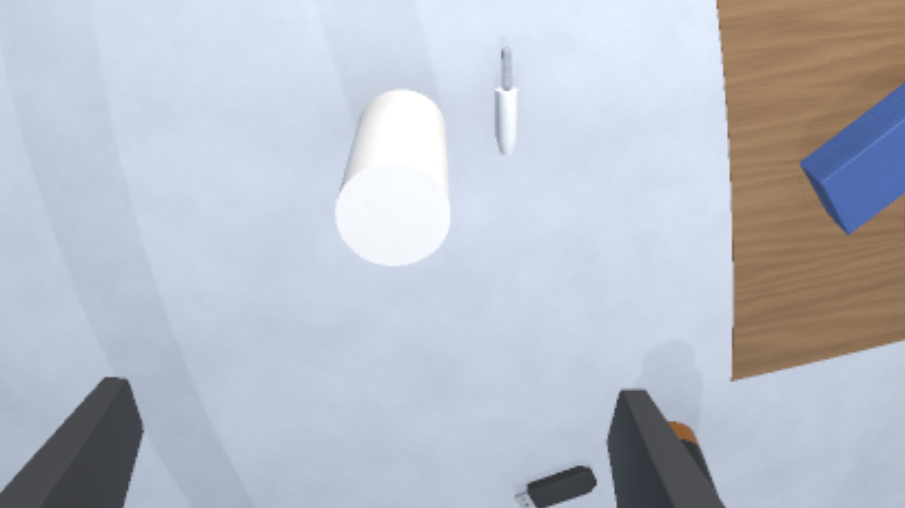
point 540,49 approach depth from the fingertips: 0.189 m
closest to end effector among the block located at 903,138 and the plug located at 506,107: the plug
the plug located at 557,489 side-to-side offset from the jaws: right: 0.091 m
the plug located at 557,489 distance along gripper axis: 0.170 m
